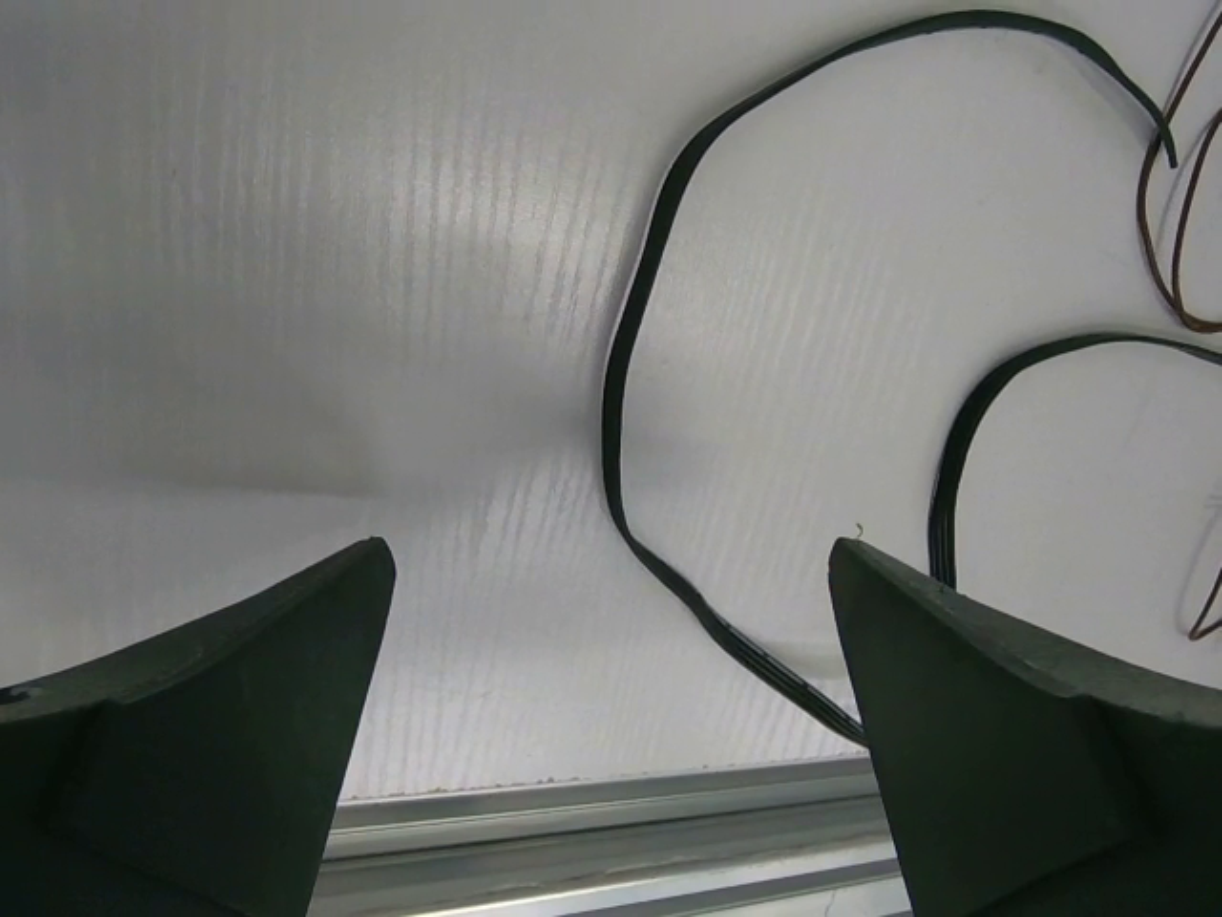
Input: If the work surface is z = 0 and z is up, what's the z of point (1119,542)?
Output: Its height is 0.0 centimetres.
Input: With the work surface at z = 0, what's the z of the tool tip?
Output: I'd estimate 3.3 centimetres.
